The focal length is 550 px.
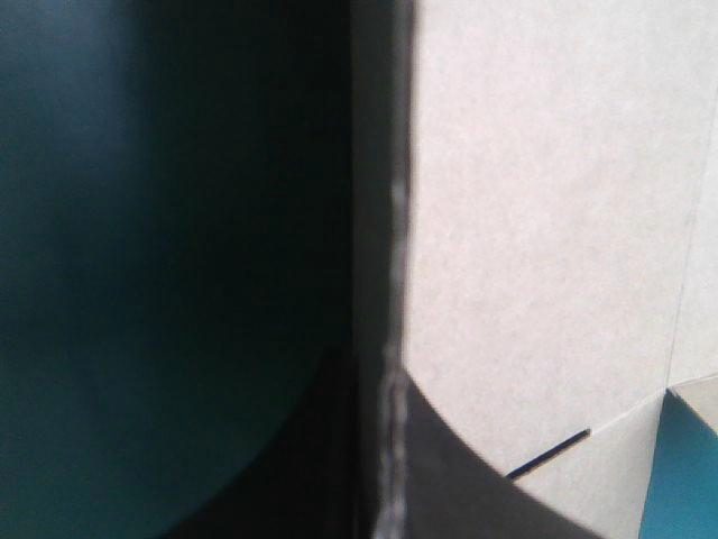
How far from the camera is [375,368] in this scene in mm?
103

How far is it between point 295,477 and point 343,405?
0.021 m

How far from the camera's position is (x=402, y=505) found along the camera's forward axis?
0.064 metres

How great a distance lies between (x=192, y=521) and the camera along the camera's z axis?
0.062 meters

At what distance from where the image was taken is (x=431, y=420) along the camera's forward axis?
0.086 meters

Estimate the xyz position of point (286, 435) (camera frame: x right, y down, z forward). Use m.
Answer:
(-0.010, 0.029, 0.083)

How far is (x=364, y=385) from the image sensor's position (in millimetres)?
102

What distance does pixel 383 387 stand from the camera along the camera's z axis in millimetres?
96

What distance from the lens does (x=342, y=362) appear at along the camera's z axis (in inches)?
4.23

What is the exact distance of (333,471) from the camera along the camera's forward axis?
2.89 inches

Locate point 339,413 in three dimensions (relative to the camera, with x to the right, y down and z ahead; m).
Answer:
(-0.002, 0.027, 0.089)

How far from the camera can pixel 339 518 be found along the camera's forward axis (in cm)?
6.4

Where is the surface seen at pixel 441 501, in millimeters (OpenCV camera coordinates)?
(10, 30, 65)
